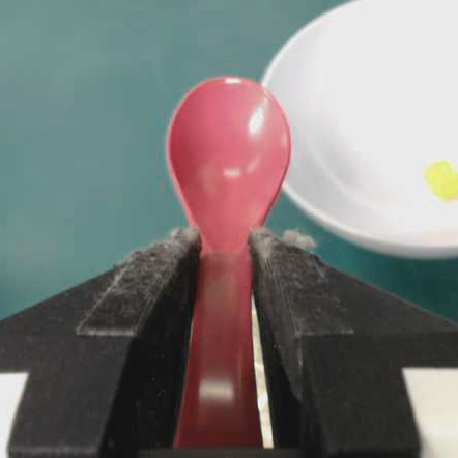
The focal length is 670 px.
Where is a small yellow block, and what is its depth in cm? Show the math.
Location: (445, 182)
Edges: (430, 164), (457, 196)
Size in the image = √((457 − 430)² + (196 − 164)²) = 42 px
Physical size ≈ 2.0 cm
Distance = focal length × physical size / size in the image = 670 × 2.0 / 42 = 31.9 cm
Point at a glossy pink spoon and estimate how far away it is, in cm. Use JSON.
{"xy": [229, 134], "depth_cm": 19.7}
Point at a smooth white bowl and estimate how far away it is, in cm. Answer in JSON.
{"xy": [408, 79], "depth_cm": 36.2}
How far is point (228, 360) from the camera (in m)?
0.153
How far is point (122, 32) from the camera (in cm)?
46.1
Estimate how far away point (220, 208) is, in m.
0.184
